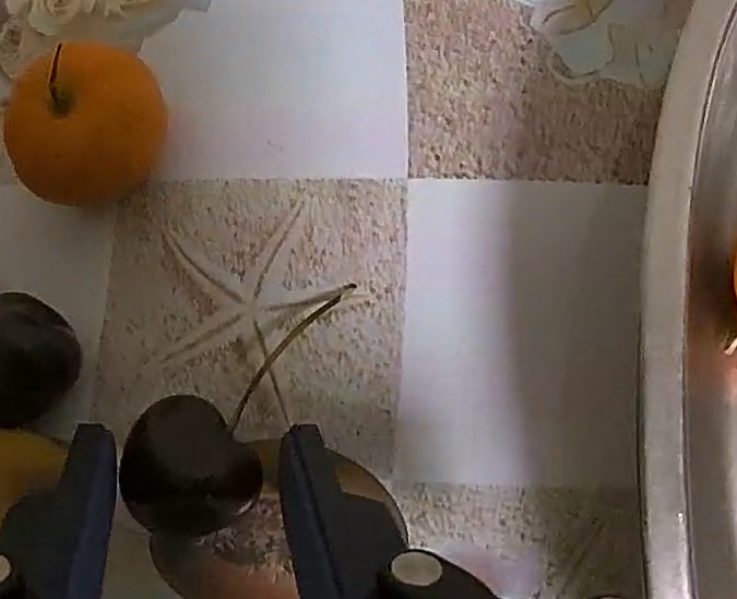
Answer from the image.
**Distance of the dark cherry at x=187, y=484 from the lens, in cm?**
11 cm

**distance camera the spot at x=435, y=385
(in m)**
0.13 m

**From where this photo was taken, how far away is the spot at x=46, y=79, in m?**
0.12 m

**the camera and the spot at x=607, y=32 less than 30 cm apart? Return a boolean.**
true

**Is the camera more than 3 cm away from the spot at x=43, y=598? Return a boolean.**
true

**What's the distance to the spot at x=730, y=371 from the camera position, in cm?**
12 cm

